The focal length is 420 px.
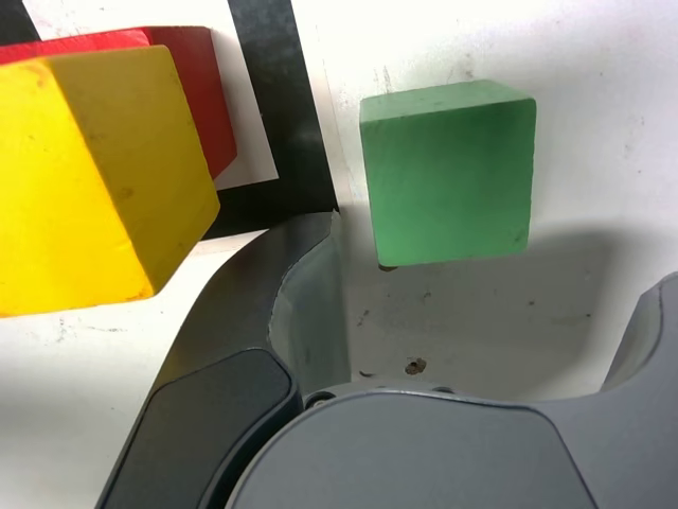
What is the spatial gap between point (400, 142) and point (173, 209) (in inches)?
2.12

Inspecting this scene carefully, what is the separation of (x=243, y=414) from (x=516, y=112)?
0.085m

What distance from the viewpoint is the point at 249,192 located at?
0.150 metres

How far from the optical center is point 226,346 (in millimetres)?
78

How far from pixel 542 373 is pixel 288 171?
0.141 meters

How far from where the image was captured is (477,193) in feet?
0.339

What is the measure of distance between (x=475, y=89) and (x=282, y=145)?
0.208 feet

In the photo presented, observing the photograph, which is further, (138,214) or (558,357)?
(558,357)

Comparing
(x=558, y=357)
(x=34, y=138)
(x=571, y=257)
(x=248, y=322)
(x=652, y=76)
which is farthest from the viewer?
(x=558, y=357)

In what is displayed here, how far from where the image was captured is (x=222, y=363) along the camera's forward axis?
74mm

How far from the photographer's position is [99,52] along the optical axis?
2.67 inches

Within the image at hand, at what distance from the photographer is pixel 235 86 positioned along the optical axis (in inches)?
5.21

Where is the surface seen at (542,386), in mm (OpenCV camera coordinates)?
(94, 60, 186)

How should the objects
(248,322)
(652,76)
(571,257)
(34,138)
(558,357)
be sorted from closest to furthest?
1. (34,138)
2. (248,322)
3. (652,76)
4. (571,257)
5. (558,357)

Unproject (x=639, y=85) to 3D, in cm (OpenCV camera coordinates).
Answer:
(9.3, -5.2, 12.5)

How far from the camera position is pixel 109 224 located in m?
0.068

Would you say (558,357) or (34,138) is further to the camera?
(558,357)

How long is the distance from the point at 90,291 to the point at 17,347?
0.165m

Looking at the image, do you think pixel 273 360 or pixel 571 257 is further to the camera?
pixel 571 257

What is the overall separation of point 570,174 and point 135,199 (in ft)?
0.441

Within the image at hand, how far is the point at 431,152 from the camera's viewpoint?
0.099 meters

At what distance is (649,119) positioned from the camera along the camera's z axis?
0.129m

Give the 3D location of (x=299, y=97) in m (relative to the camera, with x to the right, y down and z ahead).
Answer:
(-0.012, -0.051, 0.133)
